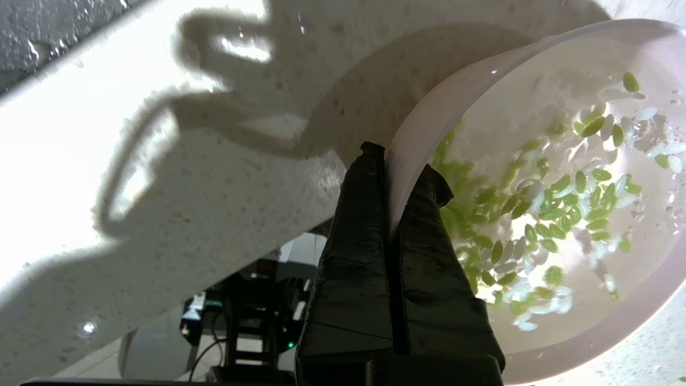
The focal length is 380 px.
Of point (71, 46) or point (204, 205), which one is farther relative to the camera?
point (204, 205)

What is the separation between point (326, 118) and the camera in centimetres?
14.3

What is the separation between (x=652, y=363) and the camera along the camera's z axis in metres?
0.320

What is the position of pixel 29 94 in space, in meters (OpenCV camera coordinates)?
(-0.096, -0.030, 0.116)

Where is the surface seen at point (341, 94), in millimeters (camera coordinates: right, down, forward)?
(0, -36, 140)

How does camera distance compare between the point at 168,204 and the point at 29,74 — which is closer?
the point at 29,74

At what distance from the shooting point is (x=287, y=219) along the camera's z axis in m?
0.161

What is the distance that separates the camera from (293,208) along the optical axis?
159 millimetres

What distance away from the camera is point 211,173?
5.63 inches

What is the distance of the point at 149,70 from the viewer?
12.0 cm

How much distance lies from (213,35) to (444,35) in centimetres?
8.1

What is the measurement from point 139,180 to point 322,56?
0.079 metres

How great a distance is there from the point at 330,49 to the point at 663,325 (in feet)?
1.133

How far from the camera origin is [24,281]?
14.6 centimetres

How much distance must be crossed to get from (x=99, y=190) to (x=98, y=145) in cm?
1.8

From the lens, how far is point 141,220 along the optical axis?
14.5 centimetres

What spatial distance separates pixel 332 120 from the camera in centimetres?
14.5

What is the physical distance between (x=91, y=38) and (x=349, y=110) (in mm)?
85

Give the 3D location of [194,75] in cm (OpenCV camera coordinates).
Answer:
(-4.9, -3.9, 12.4)
